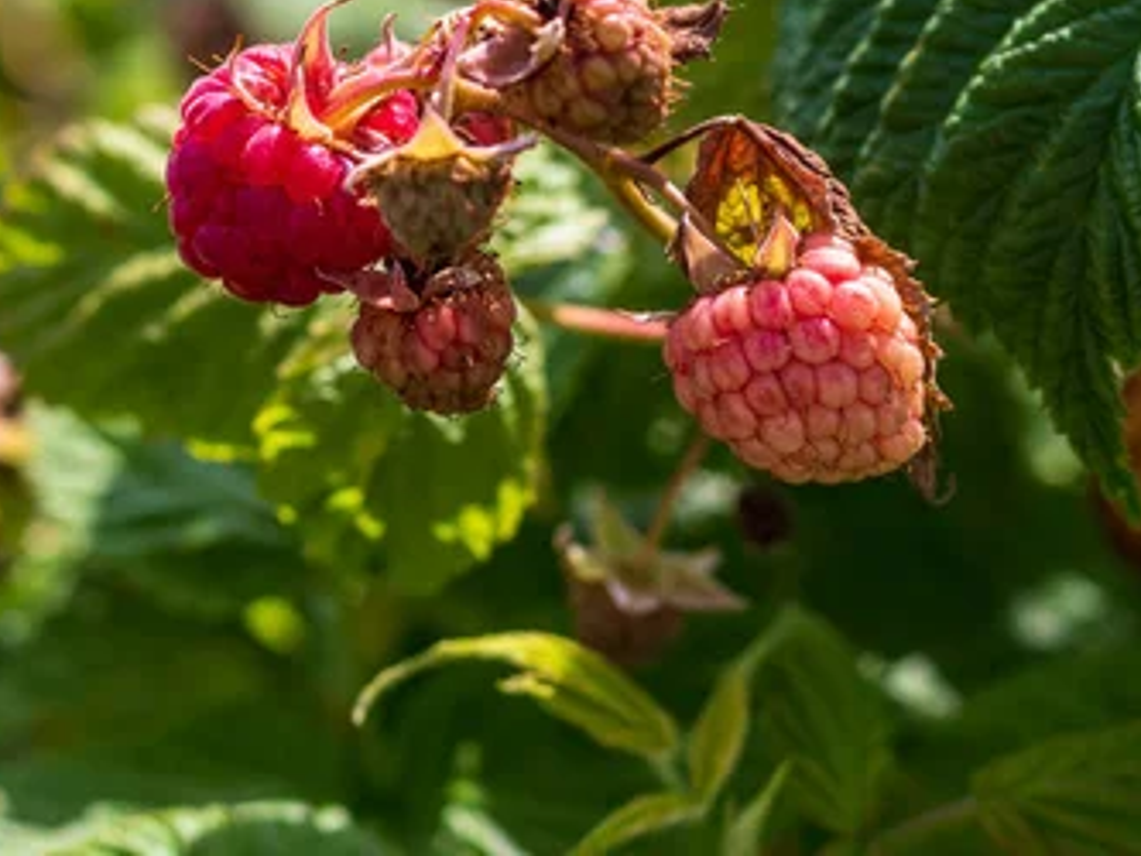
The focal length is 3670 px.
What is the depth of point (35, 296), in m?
0.299
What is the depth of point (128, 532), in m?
0.327
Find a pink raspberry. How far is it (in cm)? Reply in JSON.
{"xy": [275, 176], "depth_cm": 25.2}
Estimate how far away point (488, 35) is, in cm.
25.1
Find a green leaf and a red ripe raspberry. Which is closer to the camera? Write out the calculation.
Green leaf: at (251, 364), depth ≈ 28.7 cm
Red ripe raspberry: at (806, 368), depth ≈ 23.8 cm
Compare the depths: 23.8 < 28.7
Answer: red ripe raspberry
